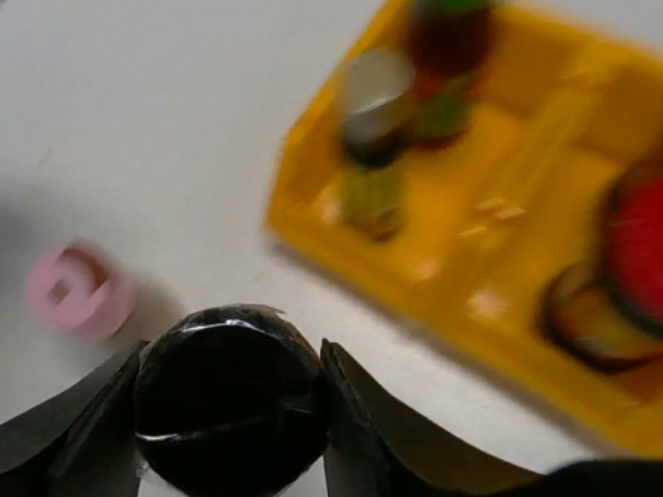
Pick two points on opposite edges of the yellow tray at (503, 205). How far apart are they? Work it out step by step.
Actual span ≈ 18.3 cm
Edge pixels: (474, 356), (656, 55)
Span in the image = sqrt((656 - 474)^2 + (356 - 55)^2) = 352 px
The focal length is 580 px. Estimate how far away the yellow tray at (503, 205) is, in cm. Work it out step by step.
Distance from the camera = focal length * actual span / span in the image = 580 * 18.3 / 352 = 30.2 cm
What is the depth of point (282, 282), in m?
0.386
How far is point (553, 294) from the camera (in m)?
0.320
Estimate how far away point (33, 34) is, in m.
0.484
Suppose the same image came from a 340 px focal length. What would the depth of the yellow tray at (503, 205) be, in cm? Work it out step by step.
Distance from the camera = focal length * actual span / span in the image = 340 * 18.3 / 352 = 17.7 cm
